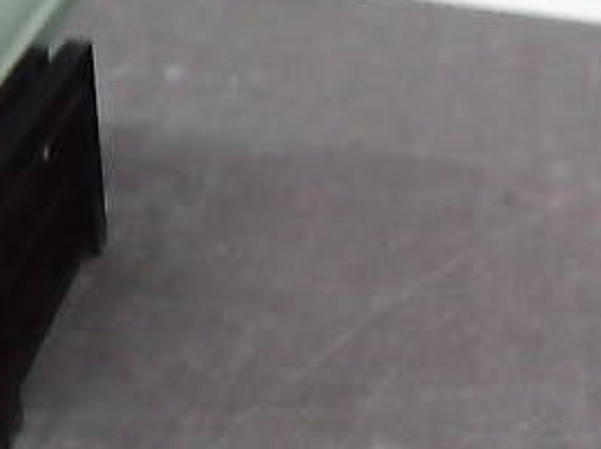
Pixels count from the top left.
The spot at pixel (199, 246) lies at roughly 40cm from the camera.
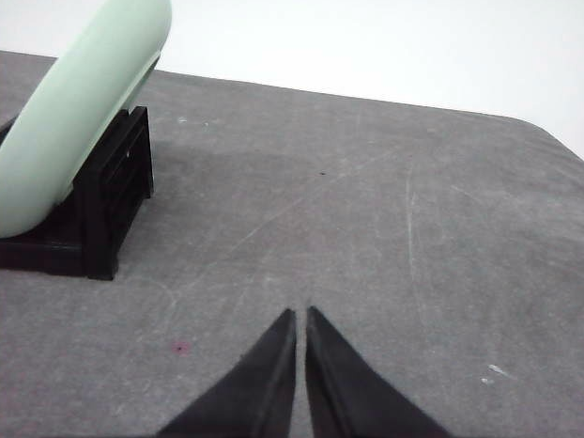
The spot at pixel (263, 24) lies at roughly 64cm from the camera.
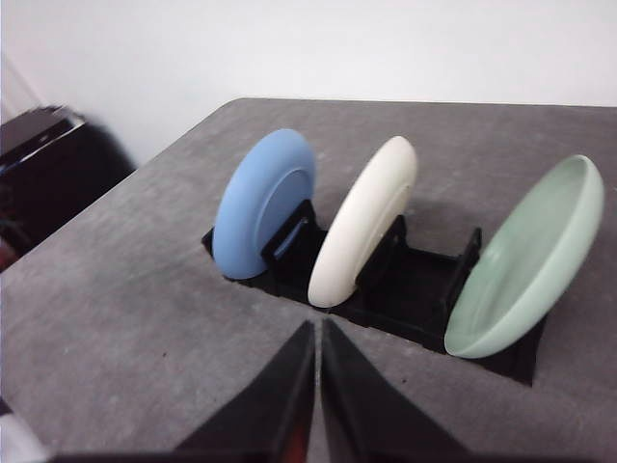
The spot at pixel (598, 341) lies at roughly 40cm from the camera.
